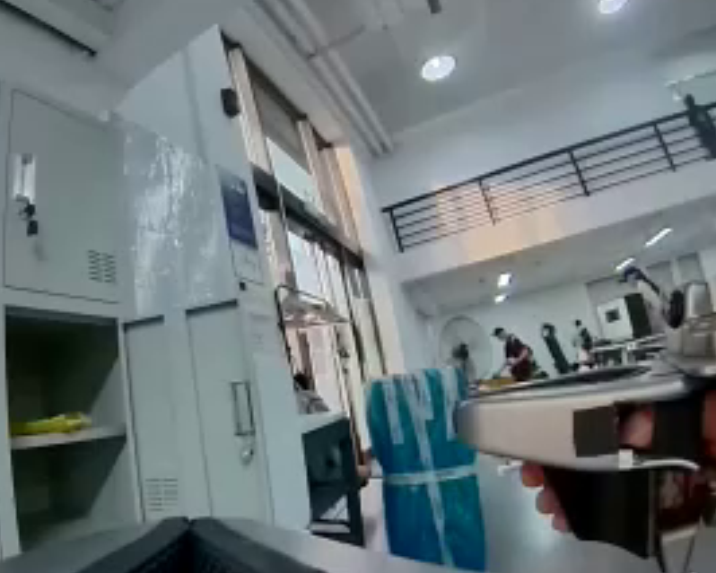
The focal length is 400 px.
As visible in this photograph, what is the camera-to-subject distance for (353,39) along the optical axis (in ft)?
16.749

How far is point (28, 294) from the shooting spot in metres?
0.485

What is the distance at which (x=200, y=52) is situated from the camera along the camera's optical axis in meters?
2.451

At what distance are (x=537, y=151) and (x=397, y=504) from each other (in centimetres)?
636.4

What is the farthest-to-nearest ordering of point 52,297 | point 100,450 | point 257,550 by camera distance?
point 100,450, point 52,297, point 257,550

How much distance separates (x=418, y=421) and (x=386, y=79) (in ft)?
18.467

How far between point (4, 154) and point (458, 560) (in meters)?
1.921

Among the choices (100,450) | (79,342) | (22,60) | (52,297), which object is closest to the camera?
(52,297)

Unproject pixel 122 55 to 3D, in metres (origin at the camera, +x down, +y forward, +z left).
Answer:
(-1.038, 1.424, 0.908)

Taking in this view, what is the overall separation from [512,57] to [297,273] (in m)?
5.039

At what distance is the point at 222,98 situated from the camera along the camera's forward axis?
2.519m

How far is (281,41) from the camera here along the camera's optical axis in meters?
4.506

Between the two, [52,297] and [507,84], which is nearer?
[52,297]

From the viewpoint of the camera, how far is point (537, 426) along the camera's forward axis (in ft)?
0.558

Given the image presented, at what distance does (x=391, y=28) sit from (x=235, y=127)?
3.641m

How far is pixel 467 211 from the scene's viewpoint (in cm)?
684.3

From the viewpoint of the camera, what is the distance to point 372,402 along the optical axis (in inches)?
65.87

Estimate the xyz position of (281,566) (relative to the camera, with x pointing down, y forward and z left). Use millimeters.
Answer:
(61, 77, 12)

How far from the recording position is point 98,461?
68.9 centimetres

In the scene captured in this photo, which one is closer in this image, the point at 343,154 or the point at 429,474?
the point at 429,474

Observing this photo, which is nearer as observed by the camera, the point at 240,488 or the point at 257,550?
the point at 257,550

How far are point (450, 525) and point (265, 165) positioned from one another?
310.7cm

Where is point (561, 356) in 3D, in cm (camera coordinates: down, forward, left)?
(71.7, 468.4, -227.1)
